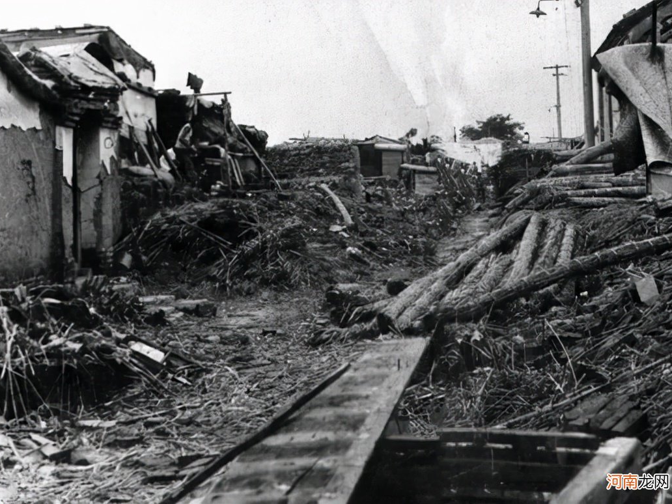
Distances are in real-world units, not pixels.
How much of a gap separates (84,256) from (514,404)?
7.96 meters

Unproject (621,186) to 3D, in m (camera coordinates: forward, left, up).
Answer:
(9.58, -4.16, 0.95)

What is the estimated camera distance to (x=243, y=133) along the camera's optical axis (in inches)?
713

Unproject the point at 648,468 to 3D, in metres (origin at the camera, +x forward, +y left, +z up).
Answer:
(2.85, -1.36, -0.94)

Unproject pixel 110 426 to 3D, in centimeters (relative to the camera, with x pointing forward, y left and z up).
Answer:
(476, 163, -127)

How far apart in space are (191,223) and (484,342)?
743cm

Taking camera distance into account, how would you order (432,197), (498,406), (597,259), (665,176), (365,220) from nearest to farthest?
1. (498,406)
2. (597,259)
3. (665,176)
4. (365,220)
5. (432,197)

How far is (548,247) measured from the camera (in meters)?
6.92

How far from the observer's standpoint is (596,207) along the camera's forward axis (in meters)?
8.89

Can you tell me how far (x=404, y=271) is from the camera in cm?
1073

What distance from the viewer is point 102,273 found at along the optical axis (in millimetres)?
10059

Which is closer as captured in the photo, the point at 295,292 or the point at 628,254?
the point at 628,254

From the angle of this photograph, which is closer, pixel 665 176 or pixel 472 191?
pixel 665 176

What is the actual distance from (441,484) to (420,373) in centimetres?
208

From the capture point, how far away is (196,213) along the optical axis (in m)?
11.7

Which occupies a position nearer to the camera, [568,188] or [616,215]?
[616,215]

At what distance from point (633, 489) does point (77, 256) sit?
25.3 ft

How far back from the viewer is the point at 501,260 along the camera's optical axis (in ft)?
22.9

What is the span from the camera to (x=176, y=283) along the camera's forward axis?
34.3 ft

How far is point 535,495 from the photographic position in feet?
8.95

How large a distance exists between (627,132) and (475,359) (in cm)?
381

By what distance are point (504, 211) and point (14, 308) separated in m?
8.74

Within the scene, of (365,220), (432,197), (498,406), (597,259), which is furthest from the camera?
(432,197)
